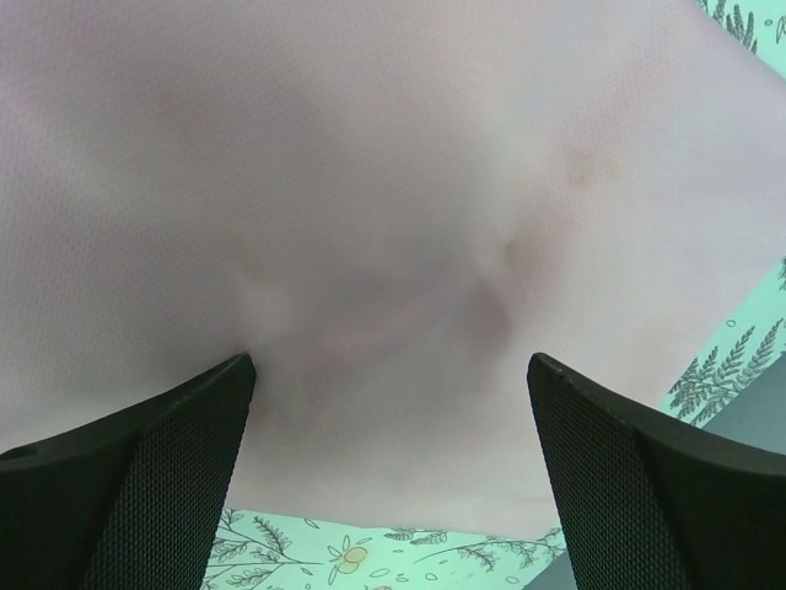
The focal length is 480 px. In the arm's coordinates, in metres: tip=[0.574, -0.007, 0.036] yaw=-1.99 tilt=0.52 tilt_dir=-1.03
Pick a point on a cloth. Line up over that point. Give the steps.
Cloth: pixel (391, 199)
Going straight down, the gripper lands at: (370, 330)
Error right in the image ≈ 0.007 m
Error up in the image ≈ 0.045 m
Image right, in the arm's axes = (cos(yaw), sin(yaw)) = (cos(-1.99), sin(-1.99)) = (-0.407, -0.913)
Image up, in the arm's axes = (-sin(yaw), cos(yaw)) = (0.913, -0.407)
Move = error right * image right + error up * image up = 0.007 * (-0.407, -0.913) + 0.045 * (0.913, -0.407) = (0.038, -0.025) m
New position = tip + move = (0.574, -0.007) + (0.038, -0.025) = (0.612, -0.032) m
Distance to move = sqrt(0.038^2 + (-0.025)^2) = 0.045 m
Lined up already (within 0.02 m)? 0.045 >= 0.02, so no
